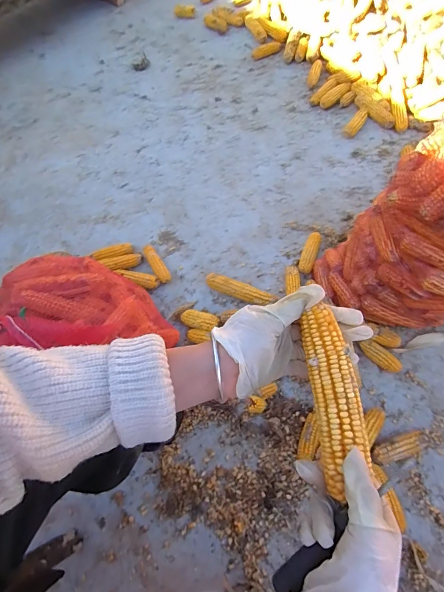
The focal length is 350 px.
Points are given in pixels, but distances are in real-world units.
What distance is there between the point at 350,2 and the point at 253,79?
0.611 m

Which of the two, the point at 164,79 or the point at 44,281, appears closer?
the point at 44,281

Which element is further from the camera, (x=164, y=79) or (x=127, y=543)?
(x=164, y=79)

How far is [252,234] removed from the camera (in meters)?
1.092

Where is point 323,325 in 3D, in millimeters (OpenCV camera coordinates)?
(97, 28, 329)

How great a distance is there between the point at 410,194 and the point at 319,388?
453mm

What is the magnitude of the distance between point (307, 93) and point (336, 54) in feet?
0.892

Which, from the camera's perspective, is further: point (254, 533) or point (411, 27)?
point (411, 27)

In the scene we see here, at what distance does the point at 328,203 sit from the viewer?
1.159 meters

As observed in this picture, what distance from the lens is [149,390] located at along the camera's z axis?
0.285 meters

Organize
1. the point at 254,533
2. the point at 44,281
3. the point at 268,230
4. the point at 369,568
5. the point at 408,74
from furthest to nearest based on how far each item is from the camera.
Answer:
the point at 408,74 > the point at 268,230 > the point at 44,281 > the point at 254,533 > the point at 369,568

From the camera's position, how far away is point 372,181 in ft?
4.081

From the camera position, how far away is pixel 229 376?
317mm

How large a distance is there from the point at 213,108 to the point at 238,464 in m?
1.309

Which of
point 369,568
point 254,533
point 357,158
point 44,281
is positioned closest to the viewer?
point 369,568

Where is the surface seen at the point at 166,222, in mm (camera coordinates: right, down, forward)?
(-179, -238, 1117)

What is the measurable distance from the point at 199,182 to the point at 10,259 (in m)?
0.656

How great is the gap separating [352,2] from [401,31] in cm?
27.4

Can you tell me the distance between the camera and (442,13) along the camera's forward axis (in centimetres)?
160.1

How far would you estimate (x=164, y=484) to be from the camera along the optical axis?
773 millimetres

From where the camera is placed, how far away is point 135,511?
0.754 metres

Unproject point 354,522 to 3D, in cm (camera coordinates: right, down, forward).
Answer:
(10.2, 17.4, 26.5)

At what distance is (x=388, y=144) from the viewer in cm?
131.8
